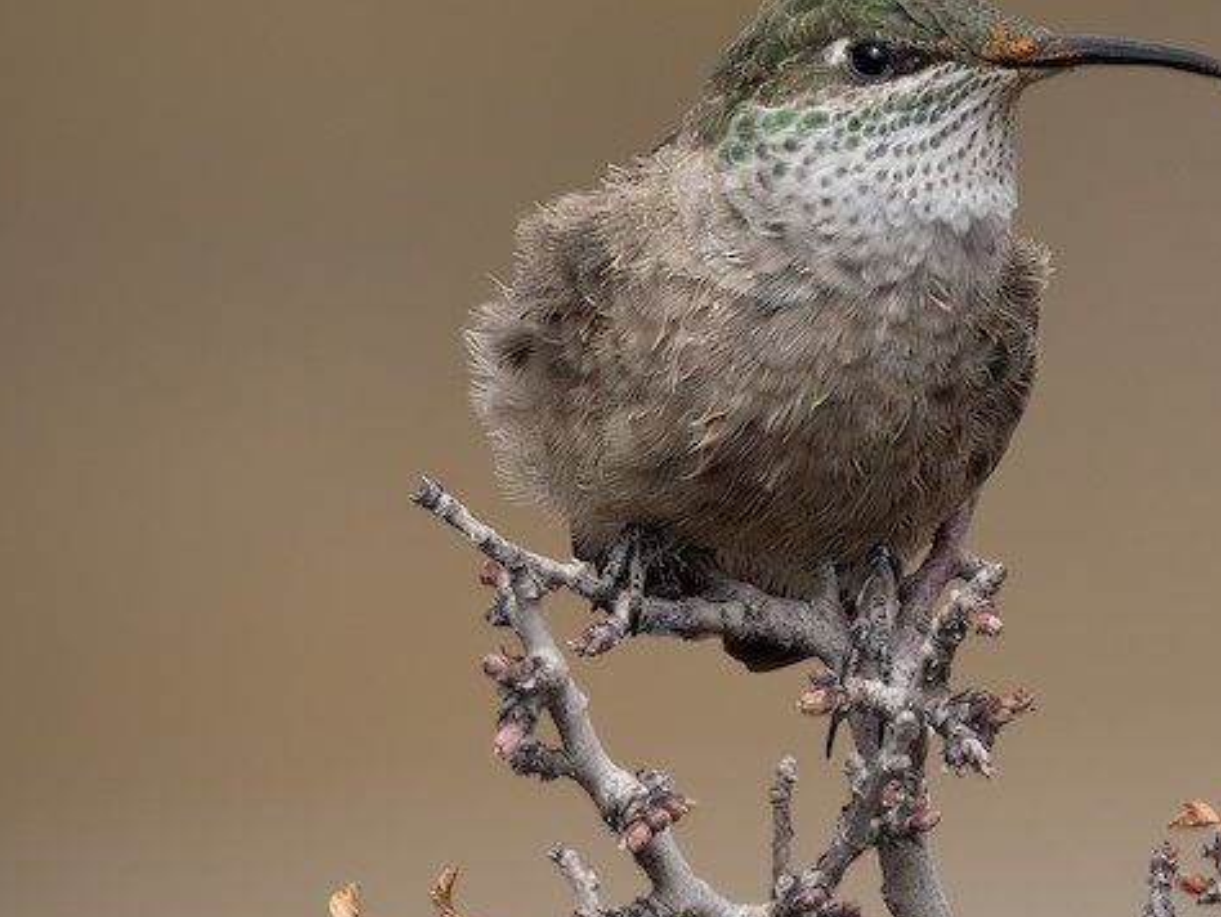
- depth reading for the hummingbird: 11.8 inches
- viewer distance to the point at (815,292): 11.8 inches
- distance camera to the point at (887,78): 12.1 inches
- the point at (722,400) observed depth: 11.7 inches
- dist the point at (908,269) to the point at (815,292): 0.3 inches
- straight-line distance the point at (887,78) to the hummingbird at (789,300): 0.7 inches
